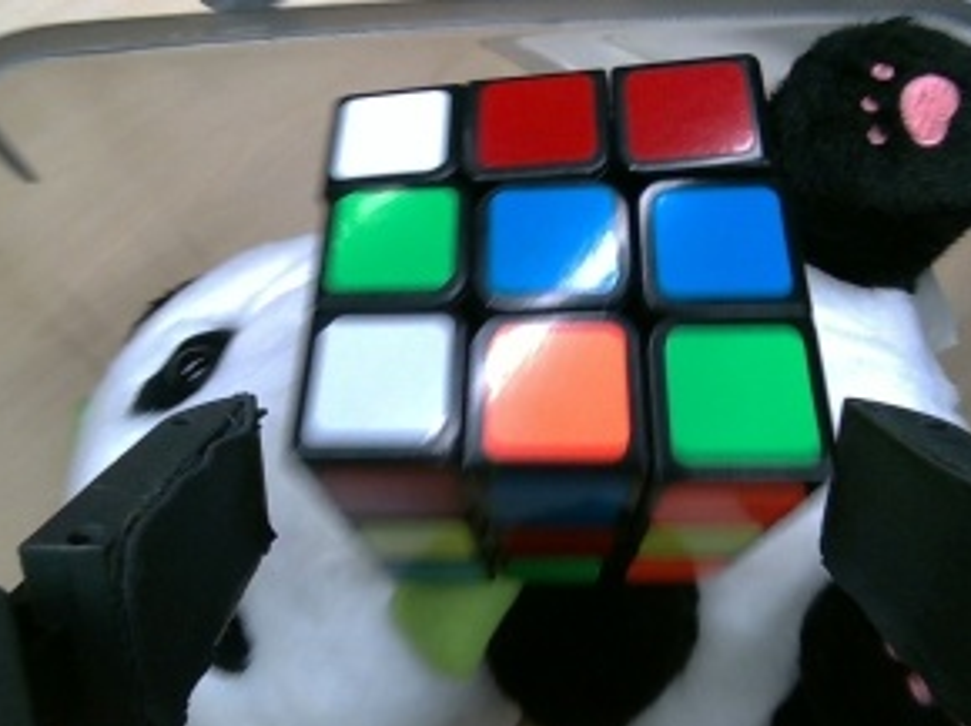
- Does the puzzle cube near [554, 279] need to move down or up in the image so that it reaches the plush panda?
- down
- To bring the plush panda to the puzzle cube near [554, 279], should the robot move it toward the left or the right side of the image?
- right
- Is the puzzle cube near [554, 279] less broad than 4.7 centimetres?
- yes
- The puzzle cube near [554, 279] is staying where it is; to get the plush panda there, must it go farther from the camera or closer to it?
- closer
